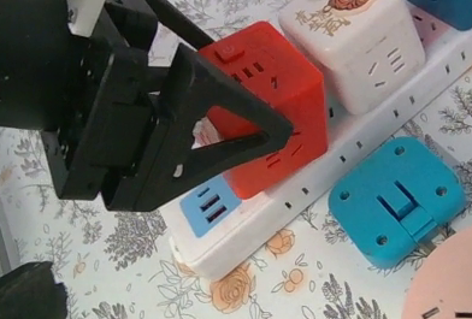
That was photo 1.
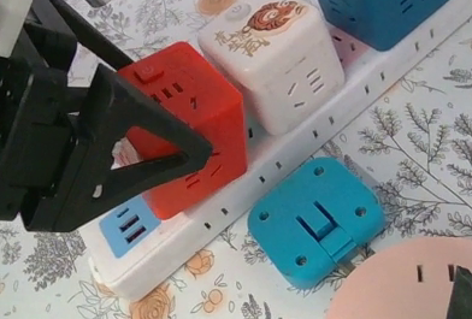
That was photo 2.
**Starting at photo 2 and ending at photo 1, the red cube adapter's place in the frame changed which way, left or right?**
right

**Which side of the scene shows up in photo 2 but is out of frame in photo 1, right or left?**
right

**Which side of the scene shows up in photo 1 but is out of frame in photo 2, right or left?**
left

